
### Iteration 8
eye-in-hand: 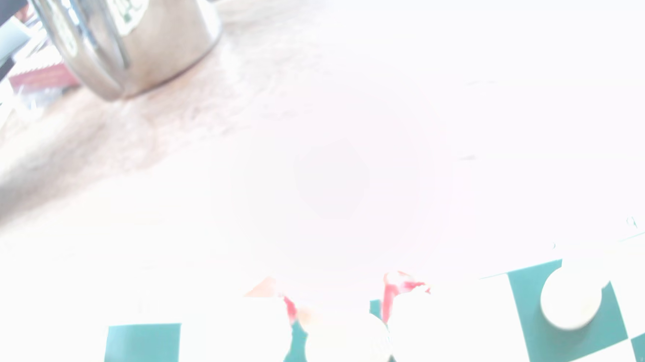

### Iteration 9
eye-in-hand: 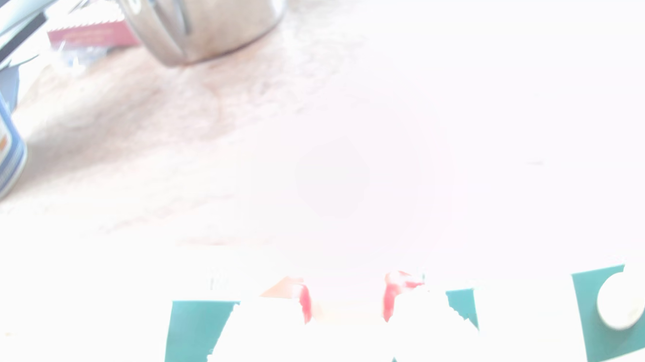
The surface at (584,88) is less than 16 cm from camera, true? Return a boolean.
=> False
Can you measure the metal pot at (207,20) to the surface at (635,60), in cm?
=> 27.1 cm.
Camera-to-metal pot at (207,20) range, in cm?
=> 24.9 cm.
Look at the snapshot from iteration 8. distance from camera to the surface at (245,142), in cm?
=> 20.8 cm.
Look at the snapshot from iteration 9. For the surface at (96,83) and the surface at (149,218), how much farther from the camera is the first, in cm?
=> 10.0 cm.
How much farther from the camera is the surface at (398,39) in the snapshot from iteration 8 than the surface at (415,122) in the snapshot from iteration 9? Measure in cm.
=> 3.9 cm.
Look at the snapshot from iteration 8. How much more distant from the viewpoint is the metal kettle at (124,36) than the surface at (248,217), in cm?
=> 5.9 cm.
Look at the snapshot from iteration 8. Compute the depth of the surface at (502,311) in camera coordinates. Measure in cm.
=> 12.6 cm.
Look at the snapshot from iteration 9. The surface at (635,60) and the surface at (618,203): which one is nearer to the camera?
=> The surface at (618,203).
